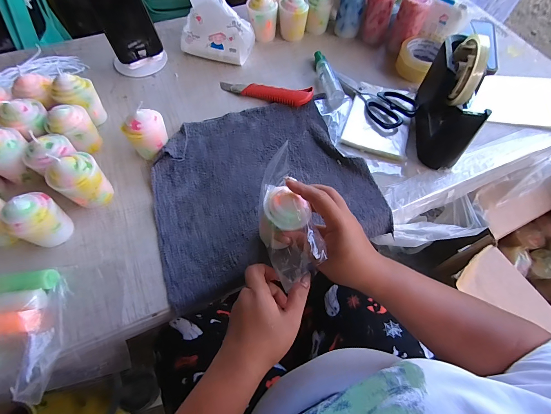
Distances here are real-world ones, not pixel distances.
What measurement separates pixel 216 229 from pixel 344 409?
0.255m

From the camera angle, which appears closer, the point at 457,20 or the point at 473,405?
the point at 473,405

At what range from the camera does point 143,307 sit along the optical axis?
0.350 metres

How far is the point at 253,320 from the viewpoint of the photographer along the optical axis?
0.284 meters

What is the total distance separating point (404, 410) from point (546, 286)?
60.7 centimetres

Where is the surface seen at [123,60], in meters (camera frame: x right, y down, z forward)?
(-0.254, -0.244, 0.501)

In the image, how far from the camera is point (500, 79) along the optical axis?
1.803 ft

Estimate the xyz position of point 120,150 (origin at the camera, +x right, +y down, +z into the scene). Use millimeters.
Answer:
(-246, -89, 470)

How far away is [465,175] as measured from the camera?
43.5cm

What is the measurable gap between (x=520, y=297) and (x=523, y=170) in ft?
0.703

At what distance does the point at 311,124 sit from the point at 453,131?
21.8cm

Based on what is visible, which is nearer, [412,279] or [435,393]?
[435,393]

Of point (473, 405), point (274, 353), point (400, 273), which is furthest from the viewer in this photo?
point (400, 273)

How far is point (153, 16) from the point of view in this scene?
4.061 ft

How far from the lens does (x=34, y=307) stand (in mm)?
332

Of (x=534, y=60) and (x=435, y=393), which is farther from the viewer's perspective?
(x=534, y=60)

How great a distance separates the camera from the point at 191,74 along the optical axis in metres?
0.560

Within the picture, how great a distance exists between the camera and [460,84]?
0.394 m

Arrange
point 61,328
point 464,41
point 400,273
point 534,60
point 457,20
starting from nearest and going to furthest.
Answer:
1. point 400,273
2. point 61,328
3. point 464,41
4. point 457,20
5. point 534,60

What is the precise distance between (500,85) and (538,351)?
513 millimetres

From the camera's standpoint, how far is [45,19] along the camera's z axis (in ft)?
3.560

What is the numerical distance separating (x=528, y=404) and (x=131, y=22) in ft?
2.183

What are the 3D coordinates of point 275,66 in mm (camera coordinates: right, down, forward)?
(1, -275, 577)
